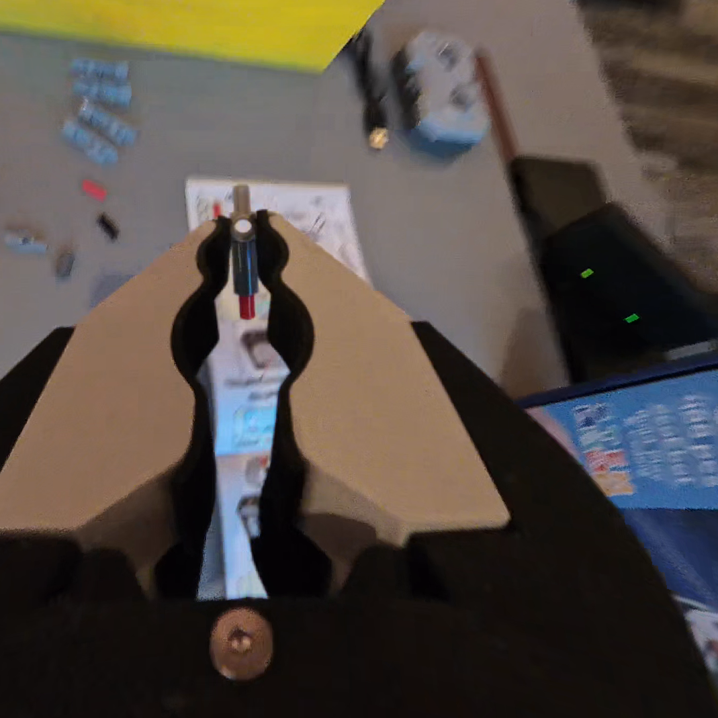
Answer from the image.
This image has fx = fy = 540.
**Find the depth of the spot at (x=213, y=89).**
0.365 m

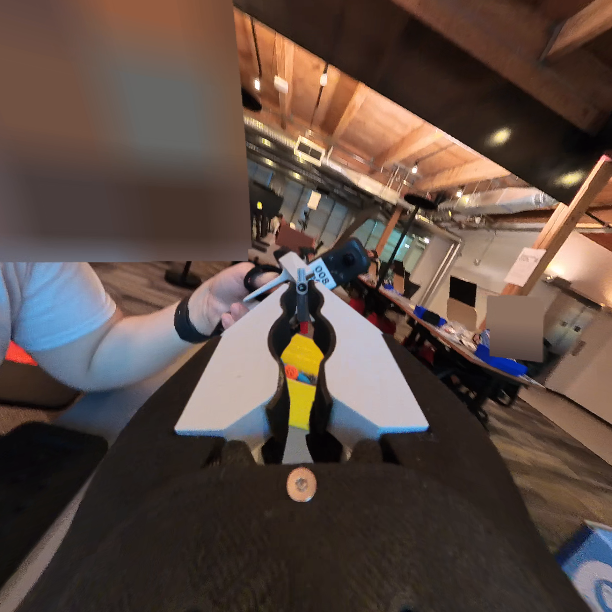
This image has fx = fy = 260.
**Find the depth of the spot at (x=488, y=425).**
2.723 m

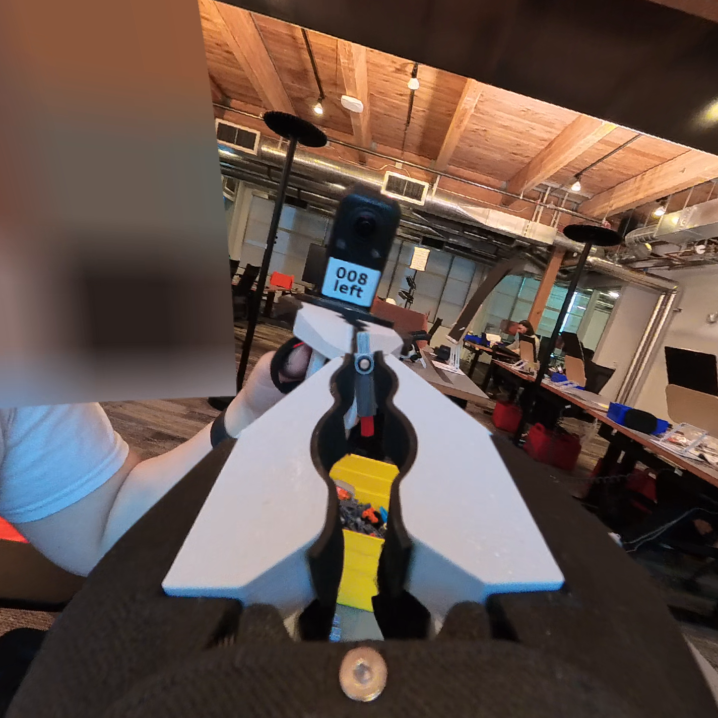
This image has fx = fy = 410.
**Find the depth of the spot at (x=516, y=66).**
2.675 m

